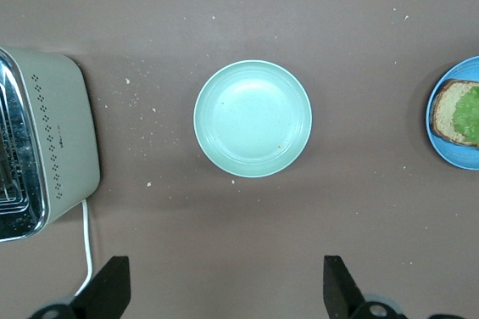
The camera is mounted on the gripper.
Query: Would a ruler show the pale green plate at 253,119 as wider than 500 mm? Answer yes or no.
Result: No
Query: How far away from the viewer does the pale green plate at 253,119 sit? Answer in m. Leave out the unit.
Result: 0.569
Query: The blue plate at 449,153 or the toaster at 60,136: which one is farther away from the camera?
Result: blue plate
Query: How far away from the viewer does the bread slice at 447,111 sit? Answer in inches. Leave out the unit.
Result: 21.7
